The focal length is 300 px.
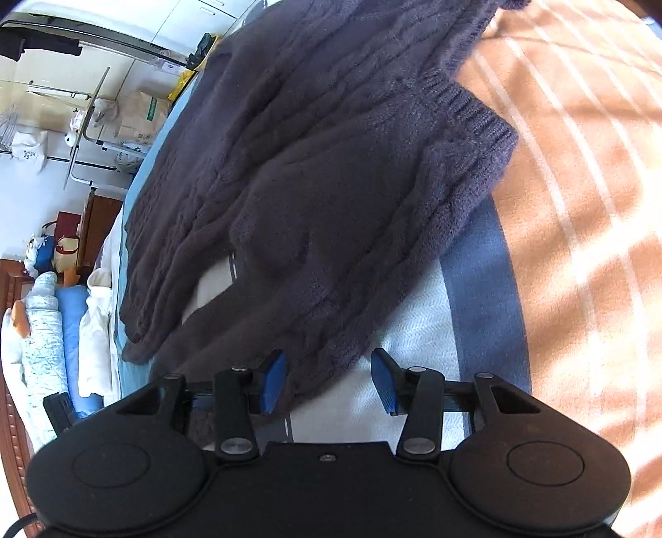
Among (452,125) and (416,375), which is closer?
(416,375)

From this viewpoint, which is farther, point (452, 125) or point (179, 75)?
point (179, 75)

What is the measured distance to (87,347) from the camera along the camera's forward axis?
749mm

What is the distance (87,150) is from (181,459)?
7.869ft

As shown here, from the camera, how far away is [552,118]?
101mm

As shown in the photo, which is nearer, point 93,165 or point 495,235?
point 495,235

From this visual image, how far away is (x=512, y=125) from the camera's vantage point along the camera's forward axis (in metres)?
0.12

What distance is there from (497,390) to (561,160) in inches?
4.14

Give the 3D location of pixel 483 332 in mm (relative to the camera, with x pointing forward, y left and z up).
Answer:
(120, -68, -20)

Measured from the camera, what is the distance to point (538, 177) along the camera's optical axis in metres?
0.11

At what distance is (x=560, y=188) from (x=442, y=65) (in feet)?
0.34

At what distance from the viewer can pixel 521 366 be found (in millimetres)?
107

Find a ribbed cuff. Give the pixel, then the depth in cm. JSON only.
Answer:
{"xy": [480, 120], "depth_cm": 12.4}

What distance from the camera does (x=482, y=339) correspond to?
12.1cm

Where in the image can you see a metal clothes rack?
(87,120)

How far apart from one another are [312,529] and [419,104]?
184 mm

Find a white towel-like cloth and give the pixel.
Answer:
(414, 331)

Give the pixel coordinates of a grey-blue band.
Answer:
[484, 290]

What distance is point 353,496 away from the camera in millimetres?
45

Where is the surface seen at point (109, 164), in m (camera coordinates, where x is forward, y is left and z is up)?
(1.661, 1.538, 0.873)

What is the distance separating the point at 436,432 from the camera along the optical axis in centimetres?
6.0
